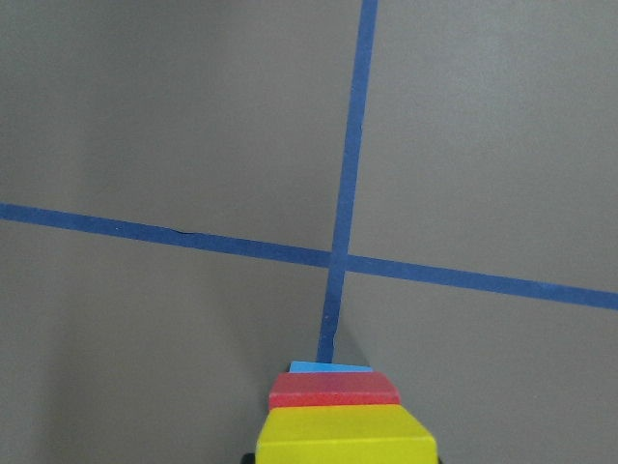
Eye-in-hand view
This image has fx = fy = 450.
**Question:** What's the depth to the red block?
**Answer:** 19.6 cm

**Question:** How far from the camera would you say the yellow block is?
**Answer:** 15.3 cm

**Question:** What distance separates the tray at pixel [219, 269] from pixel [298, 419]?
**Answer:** No tray in view, so I can't say.

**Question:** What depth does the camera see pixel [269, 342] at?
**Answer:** 27.0 cm

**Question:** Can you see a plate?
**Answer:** no

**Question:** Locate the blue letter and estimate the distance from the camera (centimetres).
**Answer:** I don't see any blue letter in this image.

